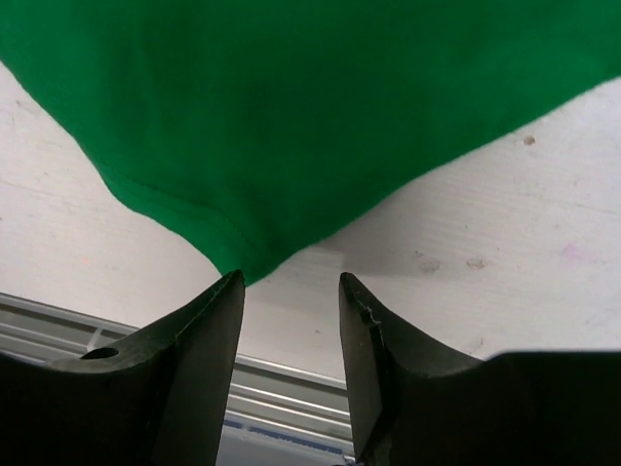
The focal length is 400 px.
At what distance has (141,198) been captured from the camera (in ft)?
0.486

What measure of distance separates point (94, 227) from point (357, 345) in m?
0.128

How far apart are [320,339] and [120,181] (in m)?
0.111

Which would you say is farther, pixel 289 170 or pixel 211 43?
pixel 289 170

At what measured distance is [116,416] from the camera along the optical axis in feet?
0.173

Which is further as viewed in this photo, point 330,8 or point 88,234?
point 88,234

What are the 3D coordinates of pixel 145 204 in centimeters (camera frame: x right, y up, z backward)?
(-6.2, 1.1, -15.0)

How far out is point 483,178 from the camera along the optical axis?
0.115 m

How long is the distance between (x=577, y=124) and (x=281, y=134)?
77 millimetres

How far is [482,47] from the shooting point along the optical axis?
9.2 cm

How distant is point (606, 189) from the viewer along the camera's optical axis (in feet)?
0.360

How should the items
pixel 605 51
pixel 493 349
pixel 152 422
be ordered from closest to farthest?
pixel 152 422
pixel 605 51
pixel 493 349

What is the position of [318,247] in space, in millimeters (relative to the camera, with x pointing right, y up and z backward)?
(3, -6, -149)

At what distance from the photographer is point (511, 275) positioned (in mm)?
138

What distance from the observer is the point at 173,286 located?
187 millimetres

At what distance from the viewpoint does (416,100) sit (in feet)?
0.338

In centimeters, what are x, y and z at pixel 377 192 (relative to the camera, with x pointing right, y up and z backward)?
(2.1, 1.3, -12.5)

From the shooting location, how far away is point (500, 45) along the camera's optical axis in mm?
91

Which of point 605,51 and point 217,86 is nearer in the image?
point 605,51

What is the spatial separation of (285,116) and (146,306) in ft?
0.456

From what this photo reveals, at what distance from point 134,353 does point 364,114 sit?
80mm

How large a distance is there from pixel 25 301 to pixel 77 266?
0.075 m

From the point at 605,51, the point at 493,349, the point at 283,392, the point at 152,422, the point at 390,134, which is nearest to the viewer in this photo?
the point at 152,422
